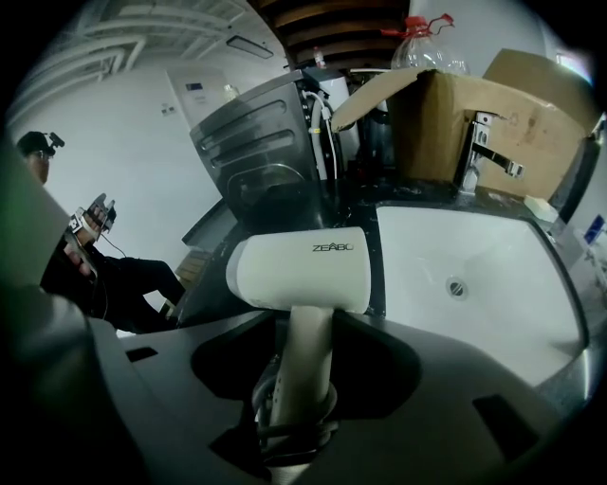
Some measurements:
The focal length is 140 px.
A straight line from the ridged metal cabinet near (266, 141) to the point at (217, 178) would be 12.7 inches long.
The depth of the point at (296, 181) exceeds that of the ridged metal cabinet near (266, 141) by 3.5 inches.
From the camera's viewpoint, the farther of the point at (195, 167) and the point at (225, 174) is the point at (195, 167).
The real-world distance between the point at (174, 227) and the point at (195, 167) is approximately 33.7 inches.
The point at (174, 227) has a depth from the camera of 50.4 inches.
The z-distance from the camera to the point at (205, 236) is 58.2 inches.
